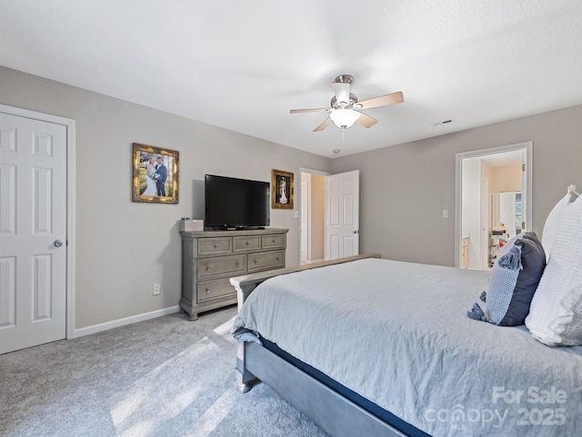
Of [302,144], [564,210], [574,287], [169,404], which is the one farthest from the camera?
[302,144]

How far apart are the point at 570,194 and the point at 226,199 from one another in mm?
3179

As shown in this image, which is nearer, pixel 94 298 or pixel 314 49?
pixel 314 49

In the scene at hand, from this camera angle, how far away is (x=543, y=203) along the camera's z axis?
3.02m

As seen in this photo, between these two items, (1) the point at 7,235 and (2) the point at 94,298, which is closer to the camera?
(1) the point at 7,235

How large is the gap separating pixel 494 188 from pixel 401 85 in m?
5.40

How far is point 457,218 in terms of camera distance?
3.70m

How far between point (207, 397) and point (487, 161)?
6484mm

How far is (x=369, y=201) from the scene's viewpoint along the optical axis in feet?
15.7

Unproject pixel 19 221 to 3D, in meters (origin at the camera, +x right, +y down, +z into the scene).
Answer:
(-2.39, 0.03, 2.28)

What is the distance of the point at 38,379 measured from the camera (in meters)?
1.86

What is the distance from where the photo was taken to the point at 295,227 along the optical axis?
15.4 ft

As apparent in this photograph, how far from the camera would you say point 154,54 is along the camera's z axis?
79.8 inches

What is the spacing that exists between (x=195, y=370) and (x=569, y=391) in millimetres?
2077

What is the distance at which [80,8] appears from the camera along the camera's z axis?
1600 mm

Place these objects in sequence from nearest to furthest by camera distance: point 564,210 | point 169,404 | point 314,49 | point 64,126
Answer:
point 564,210, point 169,404, point 314,49, point 64,126

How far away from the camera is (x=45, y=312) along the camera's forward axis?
2.40 meters

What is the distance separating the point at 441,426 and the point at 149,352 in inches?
88.7

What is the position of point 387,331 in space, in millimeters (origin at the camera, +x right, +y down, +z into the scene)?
(398, 465, 1055)

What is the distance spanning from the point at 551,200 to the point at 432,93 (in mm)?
1955

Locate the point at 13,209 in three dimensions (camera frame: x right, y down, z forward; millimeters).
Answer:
(-2420, -76, 2255)

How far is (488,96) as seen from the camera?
2.62m

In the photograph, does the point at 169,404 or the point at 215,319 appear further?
the point at 215,319
